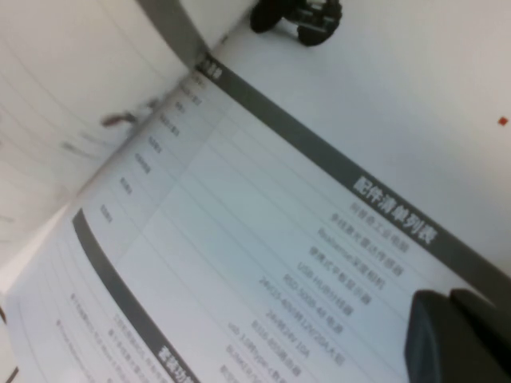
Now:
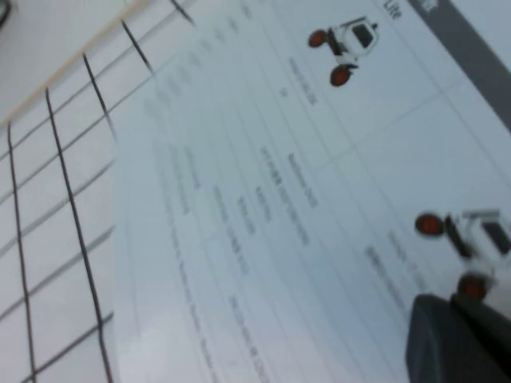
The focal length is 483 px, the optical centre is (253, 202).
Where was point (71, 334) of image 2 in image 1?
out of view
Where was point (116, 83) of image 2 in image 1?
out of view
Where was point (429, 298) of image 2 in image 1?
on the gripper
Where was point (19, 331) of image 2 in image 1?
out of view
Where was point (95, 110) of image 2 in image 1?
out of view
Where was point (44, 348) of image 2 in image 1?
out of view
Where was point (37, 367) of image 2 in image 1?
out of view
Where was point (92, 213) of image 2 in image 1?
out of view
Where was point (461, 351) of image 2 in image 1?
on the gripper
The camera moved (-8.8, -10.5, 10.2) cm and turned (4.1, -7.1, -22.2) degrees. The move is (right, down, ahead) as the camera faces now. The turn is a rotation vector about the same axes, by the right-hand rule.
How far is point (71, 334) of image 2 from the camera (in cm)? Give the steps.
Match in image 1: out of view, so can't triangulate
Depth by eye ≈ 24.7 cm
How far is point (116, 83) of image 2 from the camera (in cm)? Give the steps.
Match in image 1: out of view, so can't triangulate
Depth by eye ≈ 36.3 cm
